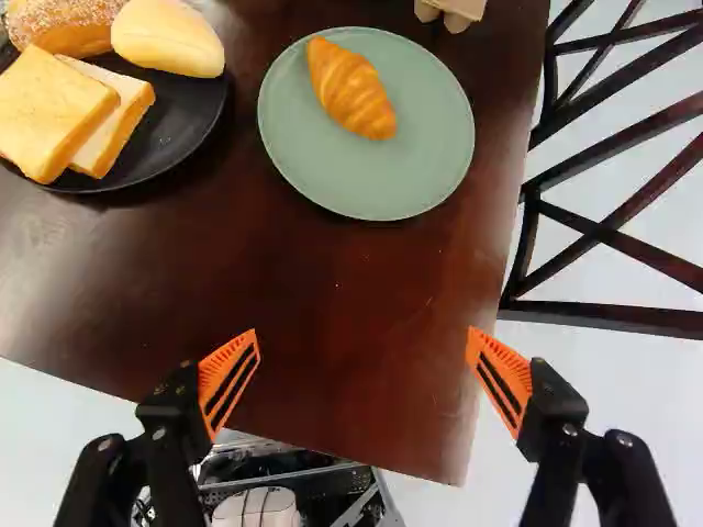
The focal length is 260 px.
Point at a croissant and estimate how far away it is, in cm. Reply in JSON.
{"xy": [352, 90], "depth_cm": 28.3}
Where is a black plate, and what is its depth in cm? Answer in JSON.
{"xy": [204, 130], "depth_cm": 28.0}
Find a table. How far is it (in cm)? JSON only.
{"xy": [330, 287], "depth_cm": 28.4}
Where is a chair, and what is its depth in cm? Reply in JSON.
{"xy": [615, 225], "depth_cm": 45.0}
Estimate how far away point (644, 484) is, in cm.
8.1
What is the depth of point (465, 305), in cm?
30.2
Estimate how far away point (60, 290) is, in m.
0.244
